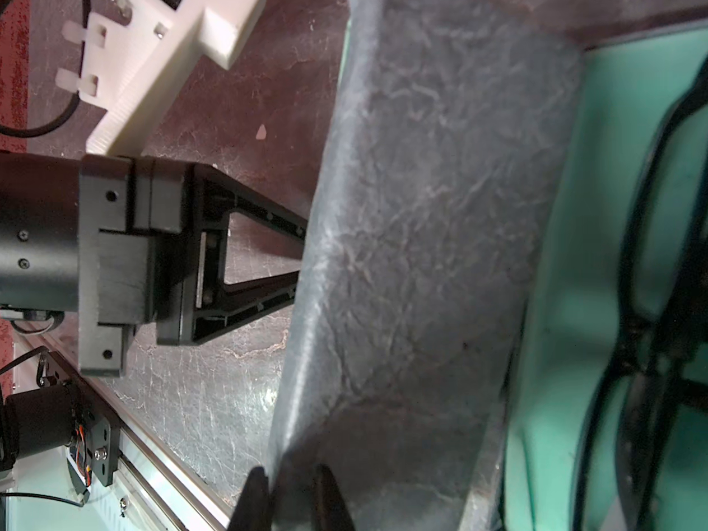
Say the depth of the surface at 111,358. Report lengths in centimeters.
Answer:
10.7
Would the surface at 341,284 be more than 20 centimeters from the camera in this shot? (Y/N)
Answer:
N
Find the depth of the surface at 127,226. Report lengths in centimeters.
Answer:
10.3
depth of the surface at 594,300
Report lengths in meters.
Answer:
0.138
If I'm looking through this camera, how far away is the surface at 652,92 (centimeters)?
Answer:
12.9
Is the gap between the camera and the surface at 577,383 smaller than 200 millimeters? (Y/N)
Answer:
Y
